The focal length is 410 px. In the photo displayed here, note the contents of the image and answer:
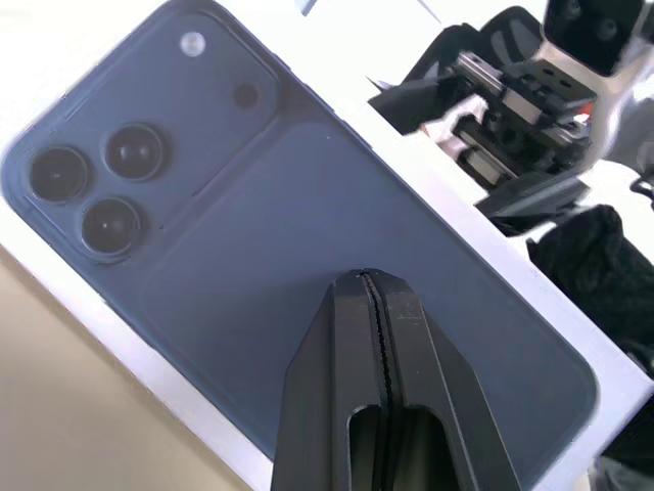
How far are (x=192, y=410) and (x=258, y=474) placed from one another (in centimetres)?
2.5

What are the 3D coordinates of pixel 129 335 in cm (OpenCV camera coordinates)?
(-5.2, 2.3, 10.6)

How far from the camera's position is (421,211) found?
105 mm

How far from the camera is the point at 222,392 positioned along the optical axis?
0.338ft

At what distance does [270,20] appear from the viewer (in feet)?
0.362

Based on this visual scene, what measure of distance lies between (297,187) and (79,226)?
0.200 feet

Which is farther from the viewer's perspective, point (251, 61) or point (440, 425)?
point (251, 61)

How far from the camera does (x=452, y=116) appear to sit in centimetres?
21.4

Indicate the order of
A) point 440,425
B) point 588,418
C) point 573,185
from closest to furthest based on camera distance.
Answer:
point 440,425, point 588,418, point 573,185

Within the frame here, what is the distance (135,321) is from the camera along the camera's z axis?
0.344ft

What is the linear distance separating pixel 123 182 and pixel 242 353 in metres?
0.058

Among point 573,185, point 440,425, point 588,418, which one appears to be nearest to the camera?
point 440,425

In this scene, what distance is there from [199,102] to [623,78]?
170mm

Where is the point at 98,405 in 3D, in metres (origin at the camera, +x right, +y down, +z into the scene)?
(-0.059, 0.041, 0.102)

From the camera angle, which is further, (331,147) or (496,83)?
(496,83)

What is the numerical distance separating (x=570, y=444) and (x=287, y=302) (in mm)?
80

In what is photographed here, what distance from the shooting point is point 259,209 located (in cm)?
10.9

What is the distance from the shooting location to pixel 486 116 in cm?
19.7

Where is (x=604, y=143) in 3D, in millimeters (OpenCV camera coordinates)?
(131, -50, 187)

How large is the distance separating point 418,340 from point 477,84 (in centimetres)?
16.8

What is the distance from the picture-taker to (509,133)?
0.188 metres

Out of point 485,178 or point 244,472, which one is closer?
point 244,472

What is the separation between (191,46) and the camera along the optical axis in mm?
109
